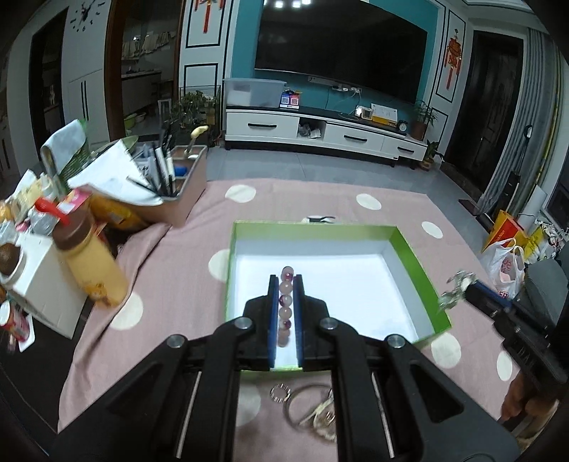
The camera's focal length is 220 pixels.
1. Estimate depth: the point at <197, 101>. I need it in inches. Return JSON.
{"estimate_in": 59.9}
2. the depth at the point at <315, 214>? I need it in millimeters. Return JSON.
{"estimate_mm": 470}
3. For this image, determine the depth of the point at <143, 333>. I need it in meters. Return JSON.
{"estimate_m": 0.220}
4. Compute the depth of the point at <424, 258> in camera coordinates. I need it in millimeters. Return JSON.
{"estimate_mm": 400}
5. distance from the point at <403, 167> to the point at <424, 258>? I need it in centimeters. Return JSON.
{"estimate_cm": 210.6}
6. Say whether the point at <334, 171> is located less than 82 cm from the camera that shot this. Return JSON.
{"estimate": false}
